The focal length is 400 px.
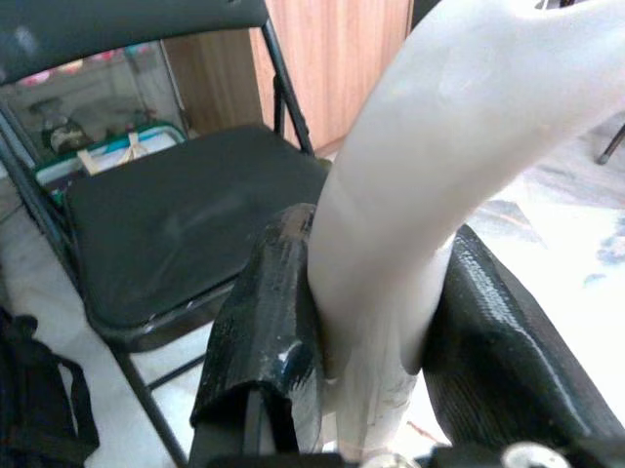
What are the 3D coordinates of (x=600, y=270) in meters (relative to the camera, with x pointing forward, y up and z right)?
(0.982, -0.105, 0.707)

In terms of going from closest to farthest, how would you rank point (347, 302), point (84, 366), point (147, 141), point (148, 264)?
1. point (347, 302)
2. point (148, 264)
3. point (84, 366)
4. point (147, 141)

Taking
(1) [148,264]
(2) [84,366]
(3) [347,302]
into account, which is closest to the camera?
(3) [347,302]

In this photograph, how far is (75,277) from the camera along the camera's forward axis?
1.689 feet

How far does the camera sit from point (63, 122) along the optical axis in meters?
1.141

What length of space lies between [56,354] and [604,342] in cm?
113.9

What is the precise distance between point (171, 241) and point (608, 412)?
502 mm

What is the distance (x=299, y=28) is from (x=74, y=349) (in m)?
0.885

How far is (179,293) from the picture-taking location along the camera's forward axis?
17.71 inches

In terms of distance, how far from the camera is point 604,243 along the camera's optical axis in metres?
1.047

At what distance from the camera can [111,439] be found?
2.368 ft

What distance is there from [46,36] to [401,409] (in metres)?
0.615

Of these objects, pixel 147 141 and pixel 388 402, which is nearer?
pixel 388 402

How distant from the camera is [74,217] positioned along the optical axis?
0.543 m

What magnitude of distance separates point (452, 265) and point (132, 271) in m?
0.477

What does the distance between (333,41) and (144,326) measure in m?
0.892

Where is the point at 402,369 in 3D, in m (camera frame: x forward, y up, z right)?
(0.070, -0.025, 0.015)

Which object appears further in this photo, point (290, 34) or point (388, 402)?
point (290, 34)

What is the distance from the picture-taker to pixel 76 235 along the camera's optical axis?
0.523 meters

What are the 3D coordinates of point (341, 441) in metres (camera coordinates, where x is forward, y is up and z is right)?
(0.086, -0.047, 0.006)

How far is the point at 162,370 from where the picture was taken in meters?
0.797

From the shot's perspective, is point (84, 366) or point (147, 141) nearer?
point (84, 366)

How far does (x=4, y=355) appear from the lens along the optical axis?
65.7cm
